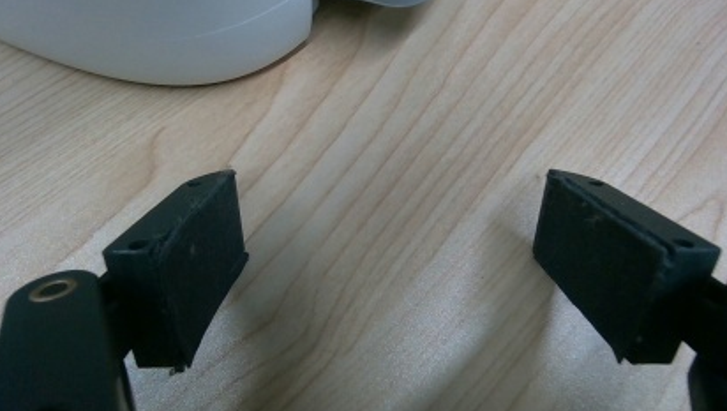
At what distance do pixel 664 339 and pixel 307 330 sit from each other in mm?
71

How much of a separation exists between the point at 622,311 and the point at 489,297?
0.035m

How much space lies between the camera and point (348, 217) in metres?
0.106

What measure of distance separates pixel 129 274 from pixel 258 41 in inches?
3.12

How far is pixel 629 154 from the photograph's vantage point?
11.5cm

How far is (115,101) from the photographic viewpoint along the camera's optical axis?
4.80 inches

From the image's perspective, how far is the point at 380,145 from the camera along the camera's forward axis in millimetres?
116

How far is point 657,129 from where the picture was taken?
11.9 centimetres

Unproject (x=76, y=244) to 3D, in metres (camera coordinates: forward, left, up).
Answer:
(0.102, 0.077, -0.010)

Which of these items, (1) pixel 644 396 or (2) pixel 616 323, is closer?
(2) pixel 616 323

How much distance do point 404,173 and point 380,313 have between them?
1.59 inches

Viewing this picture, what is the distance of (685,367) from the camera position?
90 millimetres

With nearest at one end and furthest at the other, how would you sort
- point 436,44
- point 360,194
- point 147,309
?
1. point 147,309
2. point 360,194
3. point 436,44

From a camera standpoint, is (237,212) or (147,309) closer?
(147,309)

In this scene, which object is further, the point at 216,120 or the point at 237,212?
the point at 216,120

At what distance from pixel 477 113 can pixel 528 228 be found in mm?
40

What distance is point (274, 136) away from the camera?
11.7cm

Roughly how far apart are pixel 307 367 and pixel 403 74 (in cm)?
9.4

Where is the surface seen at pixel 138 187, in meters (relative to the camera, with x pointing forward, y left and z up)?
(0.109, 0.065, 0.005)

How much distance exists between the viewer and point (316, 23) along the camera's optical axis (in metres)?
0.136

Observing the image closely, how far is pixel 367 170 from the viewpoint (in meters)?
0.112

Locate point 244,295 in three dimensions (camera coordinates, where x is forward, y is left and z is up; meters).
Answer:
(0.097, 0.030, -0.023)

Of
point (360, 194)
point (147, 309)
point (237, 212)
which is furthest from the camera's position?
point (360, 194)
